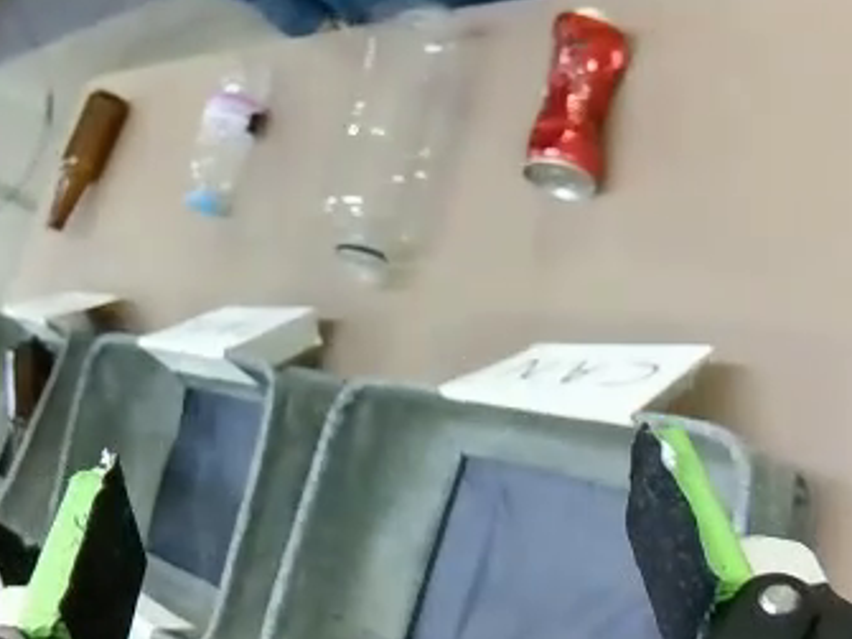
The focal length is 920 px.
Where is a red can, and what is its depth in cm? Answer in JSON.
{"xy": [565, 159], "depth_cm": 59.8}
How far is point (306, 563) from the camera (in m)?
0.562
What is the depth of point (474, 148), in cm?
71.9
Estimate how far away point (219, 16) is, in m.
2.759
